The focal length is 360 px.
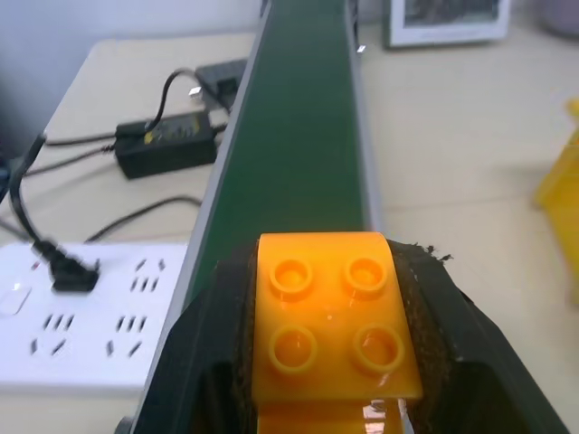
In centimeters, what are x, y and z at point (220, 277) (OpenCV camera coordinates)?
(-1.4, 1.2, 7.4)

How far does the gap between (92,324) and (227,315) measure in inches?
7.39

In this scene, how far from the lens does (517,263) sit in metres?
0.25

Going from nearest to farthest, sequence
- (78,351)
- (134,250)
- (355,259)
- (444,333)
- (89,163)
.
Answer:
1. (444,333)
2. (355,259)
3. (78,351)
4. (134,250)
5. (89,163)

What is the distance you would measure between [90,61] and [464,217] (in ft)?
1.79

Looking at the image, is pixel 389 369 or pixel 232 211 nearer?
pixel 389 369

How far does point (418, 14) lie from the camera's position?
0.46 m

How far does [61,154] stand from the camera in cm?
36.5

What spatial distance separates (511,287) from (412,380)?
0.21 m

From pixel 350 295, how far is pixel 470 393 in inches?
1.12

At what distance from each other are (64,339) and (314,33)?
1.118 feet

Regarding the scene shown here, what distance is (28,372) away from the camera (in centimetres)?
19.4

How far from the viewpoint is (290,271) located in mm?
84

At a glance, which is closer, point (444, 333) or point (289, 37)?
point (444, 333)

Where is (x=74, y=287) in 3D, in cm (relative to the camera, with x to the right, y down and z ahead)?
(-13.3, 4.2, 21.9)

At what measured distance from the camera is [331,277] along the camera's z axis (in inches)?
3.25

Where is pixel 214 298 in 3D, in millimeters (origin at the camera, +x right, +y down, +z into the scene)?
(-14, 15, 67)

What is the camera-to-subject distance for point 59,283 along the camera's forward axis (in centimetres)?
21.7

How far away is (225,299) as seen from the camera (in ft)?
0.22

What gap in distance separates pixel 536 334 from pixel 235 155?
0.21m

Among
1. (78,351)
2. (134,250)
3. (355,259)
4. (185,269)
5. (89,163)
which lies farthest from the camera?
(89,163)

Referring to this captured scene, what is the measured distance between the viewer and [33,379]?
0.19 meters

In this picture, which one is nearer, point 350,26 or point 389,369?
point 389,369
